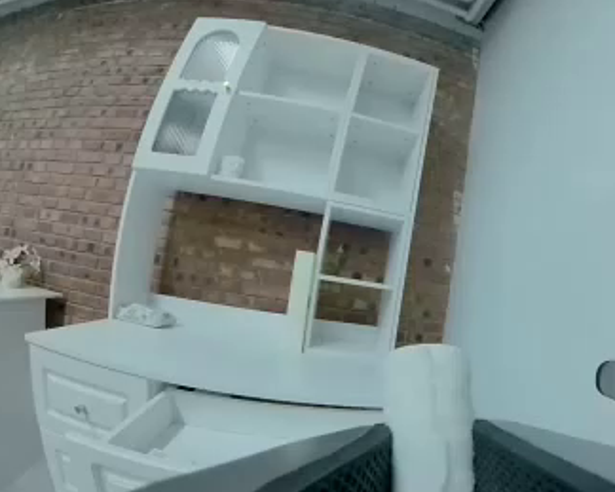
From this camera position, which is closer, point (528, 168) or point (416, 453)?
point (416, 453)

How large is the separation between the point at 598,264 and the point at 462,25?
1660mm

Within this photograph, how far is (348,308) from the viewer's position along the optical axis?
1.22 metres

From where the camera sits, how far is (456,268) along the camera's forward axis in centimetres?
116.4

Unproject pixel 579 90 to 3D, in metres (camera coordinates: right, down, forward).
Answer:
(0.764, -0.537, 0.574)

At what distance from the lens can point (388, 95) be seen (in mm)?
1248

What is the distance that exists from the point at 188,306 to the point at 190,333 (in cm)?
25.5

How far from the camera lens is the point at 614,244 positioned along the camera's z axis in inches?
15.88

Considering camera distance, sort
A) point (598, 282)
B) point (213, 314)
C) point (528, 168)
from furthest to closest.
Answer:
1. point (213, 314)
2. point (528, 168)
3. point (598, 282)

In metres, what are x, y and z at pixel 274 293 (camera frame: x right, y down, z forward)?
(-0.143, 0.195, 1.244)

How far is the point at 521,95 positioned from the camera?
88.8 cm

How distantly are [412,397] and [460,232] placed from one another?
50.85 inches

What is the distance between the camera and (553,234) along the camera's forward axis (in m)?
0.61

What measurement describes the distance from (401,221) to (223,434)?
0.81 metres

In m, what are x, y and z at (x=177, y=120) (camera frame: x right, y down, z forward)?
(-0.466, -0.430, 1.021)

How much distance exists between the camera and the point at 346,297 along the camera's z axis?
122.0 cm

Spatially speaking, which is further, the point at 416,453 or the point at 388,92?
the point at 388,92

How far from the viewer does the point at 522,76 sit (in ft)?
2.92

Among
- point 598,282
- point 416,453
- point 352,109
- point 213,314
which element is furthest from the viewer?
point 213,314

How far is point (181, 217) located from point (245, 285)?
0.41 m

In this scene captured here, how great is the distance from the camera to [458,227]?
1.22 meters

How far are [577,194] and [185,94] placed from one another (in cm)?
130.8

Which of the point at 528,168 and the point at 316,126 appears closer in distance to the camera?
the point at 528,168
